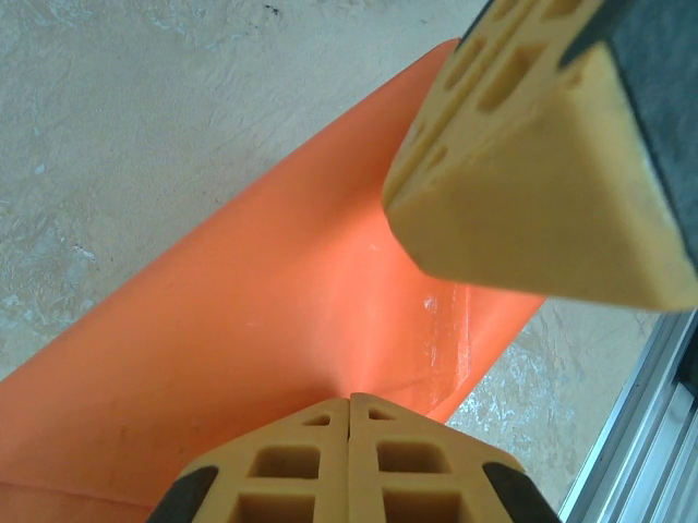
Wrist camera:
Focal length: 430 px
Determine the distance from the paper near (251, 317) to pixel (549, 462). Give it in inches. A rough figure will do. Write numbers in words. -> Twelve inches
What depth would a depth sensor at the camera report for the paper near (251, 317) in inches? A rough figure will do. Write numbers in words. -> Three inches
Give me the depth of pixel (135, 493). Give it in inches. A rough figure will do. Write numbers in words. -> Three inches
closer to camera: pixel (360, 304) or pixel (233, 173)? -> Pixel (360, 304)
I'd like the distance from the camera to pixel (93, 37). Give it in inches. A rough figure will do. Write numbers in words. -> Nine inches
